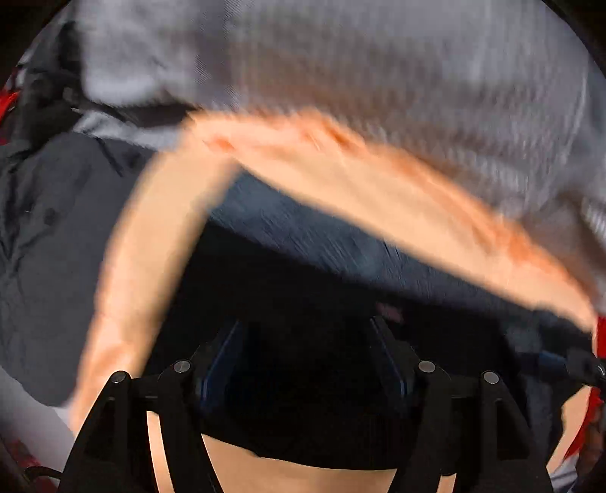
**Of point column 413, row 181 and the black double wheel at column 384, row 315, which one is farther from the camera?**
not in the image

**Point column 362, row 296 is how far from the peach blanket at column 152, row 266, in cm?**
13.4 centimeters

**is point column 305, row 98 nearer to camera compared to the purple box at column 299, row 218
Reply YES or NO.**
not in this picture

